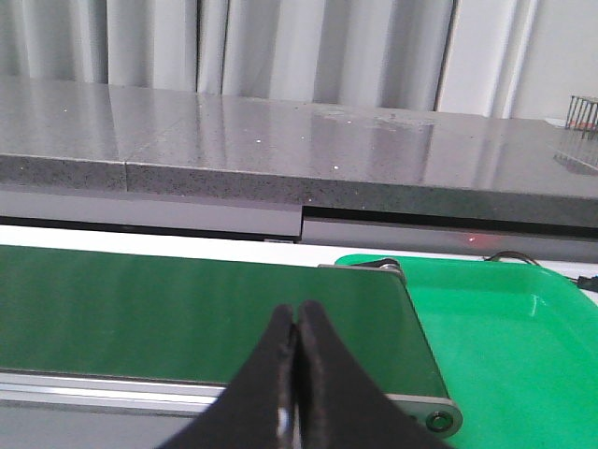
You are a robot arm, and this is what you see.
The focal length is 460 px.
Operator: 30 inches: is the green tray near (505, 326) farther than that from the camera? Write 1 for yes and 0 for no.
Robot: 0
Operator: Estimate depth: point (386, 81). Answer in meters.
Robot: 1.173
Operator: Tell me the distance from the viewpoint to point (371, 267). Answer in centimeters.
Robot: 42.1
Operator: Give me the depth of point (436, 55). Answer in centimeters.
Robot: 115.3
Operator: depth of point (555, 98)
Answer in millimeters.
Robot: 1201
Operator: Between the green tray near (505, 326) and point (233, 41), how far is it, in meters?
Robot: 0.885
